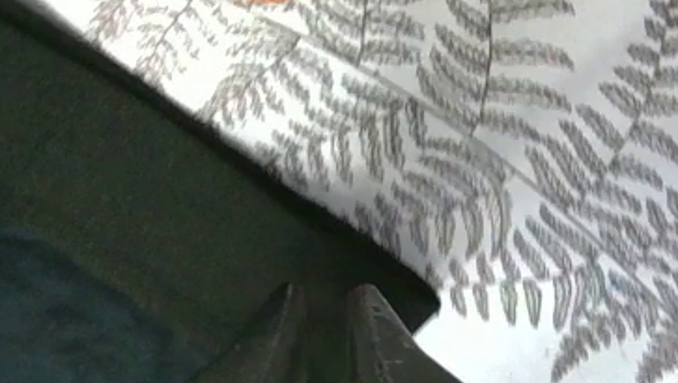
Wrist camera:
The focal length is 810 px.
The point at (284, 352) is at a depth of 0.114 m.
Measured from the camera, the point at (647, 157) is 0.150 m away.
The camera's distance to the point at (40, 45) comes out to 0.144 m.
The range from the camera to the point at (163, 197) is 0.157 m.
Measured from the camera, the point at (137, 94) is 0.151 m away.
